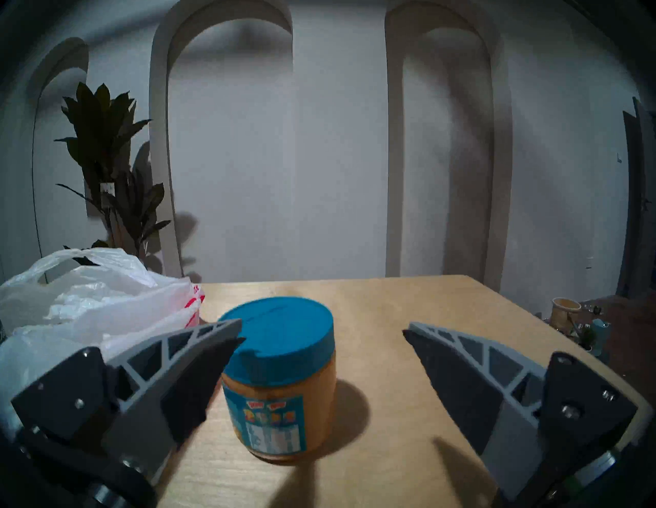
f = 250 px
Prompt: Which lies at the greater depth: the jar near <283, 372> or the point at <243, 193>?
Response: point at <243, 193>

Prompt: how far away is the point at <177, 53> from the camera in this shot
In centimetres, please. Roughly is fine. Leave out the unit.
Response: 129

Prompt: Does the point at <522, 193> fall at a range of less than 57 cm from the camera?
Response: No.

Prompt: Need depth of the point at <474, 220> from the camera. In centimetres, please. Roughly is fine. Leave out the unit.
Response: 162

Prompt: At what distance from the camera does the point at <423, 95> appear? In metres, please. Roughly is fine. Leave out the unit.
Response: 1.44

